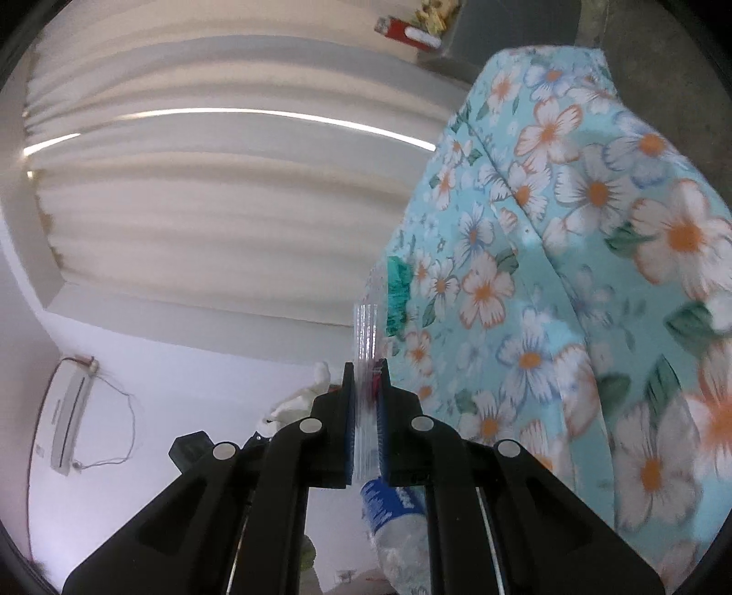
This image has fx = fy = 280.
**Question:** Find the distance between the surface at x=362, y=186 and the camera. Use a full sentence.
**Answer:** The depth of the surface at x=362, y=186 is 1117 millimetres.

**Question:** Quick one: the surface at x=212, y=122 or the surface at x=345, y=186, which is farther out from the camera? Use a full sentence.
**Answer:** Of the surface at x=345, y=186 and the surface at x=212, y=122, the one sitting further away is the surface at x=345, y=186.

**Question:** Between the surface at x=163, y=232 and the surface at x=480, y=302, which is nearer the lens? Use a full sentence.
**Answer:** Checking the surface at x=480, y=302 against the surface at x=163, y=232, the one with less depth is the surface at x=480, y=302.

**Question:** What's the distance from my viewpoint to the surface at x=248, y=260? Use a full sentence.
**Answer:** Seen from the camera, the surface at x=248, y=260 lies at a depth of 1361 millimetres.

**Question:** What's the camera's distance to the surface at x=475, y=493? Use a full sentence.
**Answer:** The surface at x=475, y=493 lies at roughly 47 millimetres from the camera.

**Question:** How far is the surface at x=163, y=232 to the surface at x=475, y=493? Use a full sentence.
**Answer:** Measured point to point, the surface at x=163, y=232 and the surface at x=475, y=493 are 1570 millimetres apart.

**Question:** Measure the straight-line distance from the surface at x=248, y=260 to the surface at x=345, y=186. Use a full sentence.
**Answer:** The Euclidean distance from the surface at x=248, y=260 to the surface at x=345, y=186 measures 630 millimetres.

